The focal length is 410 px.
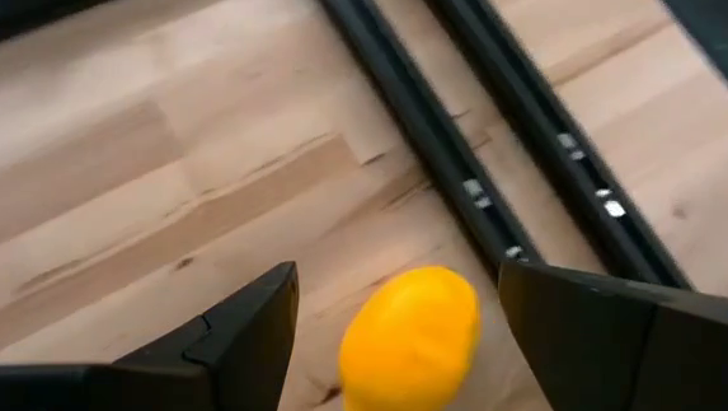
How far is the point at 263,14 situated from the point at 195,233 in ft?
0.423

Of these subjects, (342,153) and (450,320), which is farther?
(342,153)

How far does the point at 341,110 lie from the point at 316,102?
0.045ft

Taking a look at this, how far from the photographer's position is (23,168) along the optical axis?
0.201 meters

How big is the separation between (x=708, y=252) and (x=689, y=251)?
0.011m

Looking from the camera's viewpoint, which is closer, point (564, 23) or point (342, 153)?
point (342, 153)

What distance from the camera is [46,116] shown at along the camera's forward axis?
0.209 m

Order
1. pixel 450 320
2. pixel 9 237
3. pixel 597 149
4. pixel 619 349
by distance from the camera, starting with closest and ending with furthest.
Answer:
1. pixel 619 349
2. pixel 450 320
3. pixel 9 237
4. pixel 597 149

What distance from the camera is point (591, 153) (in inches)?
8.19

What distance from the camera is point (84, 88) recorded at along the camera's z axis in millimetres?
214

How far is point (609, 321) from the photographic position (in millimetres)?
66

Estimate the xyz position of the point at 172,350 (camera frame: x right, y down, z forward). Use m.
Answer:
(-0.029, 0.022, 0.061)

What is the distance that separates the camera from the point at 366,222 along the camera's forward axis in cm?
20.9

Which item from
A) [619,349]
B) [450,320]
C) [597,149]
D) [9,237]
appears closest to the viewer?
[619,349]

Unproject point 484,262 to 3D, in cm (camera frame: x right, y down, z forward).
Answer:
(6.1, 2.9, 20.6)

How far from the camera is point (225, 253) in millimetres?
200

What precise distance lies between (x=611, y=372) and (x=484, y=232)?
0.413 feet

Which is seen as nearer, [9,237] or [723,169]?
[9,237]

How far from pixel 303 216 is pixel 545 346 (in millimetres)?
143

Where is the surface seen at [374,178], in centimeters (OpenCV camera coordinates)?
(0.5, -1.4, 21.3)

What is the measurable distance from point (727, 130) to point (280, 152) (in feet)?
0.841

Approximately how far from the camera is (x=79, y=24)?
0.222 meters

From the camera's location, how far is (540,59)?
0.233 meters
